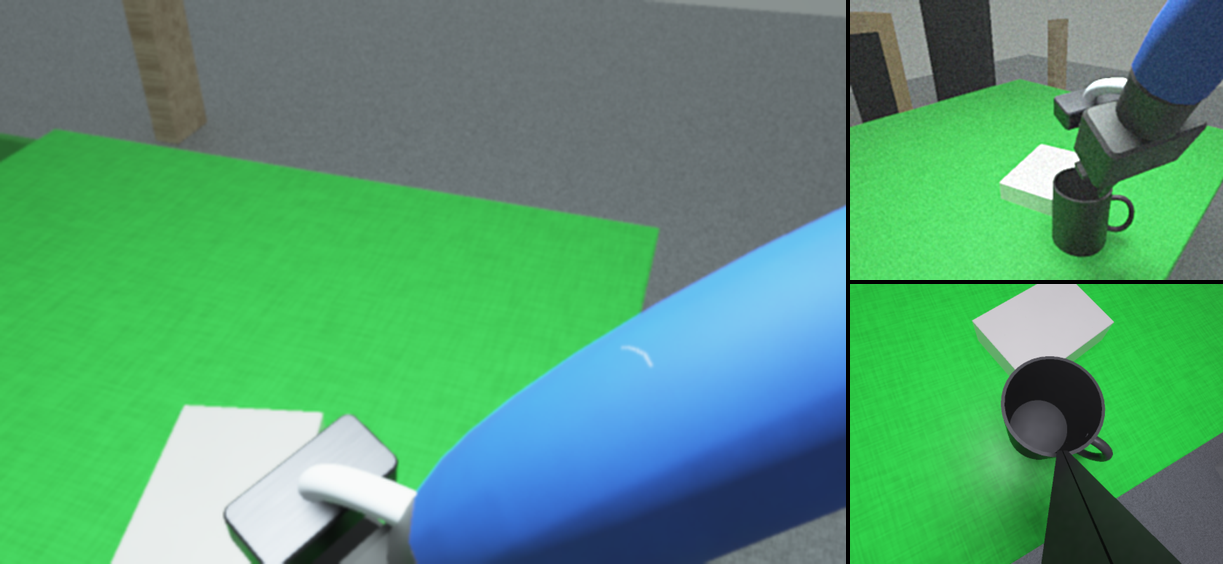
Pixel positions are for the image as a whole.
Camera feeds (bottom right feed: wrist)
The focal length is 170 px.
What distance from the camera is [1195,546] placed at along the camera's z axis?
1.121 meters

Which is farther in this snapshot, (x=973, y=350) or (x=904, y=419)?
(x=973, y=350)

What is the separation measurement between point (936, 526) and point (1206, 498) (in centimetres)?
173.5

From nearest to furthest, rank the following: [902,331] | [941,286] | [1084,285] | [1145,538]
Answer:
1. [1145,538]
2. [902,331]
3. [941,286]
4. [1084,285]

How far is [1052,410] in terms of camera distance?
25.0cm

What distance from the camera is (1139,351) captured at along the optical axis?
0.983 feet

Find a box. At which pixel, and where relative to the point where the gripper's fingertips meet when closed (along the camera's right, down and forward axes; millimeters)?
(1042, 325), offset (-12, -162, 110)

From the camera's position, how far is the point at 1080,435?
0.182m

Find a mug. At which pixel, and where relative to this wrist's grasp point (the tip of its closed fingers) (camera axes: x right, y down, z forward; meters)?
[1054, 409], offset (0.007, -0.043, 0.122)

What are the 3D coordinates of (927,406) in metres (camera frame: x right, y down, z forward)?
(-0.153, -0.024, 0.234)

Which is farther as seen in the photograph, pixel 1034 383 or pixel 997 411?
pixel 997 411

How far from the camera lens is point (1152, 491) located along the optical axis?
1.172 metres

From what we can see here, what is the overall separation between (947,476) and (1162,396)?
1.172 feet

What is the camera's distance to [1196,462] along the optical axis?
1263 mm

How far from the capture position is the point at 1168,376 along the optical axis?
294mm

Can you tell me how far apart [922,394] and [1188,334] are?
0.483 m

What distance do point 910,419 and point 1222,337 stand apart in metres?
0.576

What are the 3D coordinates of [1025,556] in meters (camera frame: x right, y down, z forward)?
(-0.067, 0.787, 0.992)

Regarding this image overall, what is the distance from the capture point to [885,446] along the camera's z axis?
0.216 meters
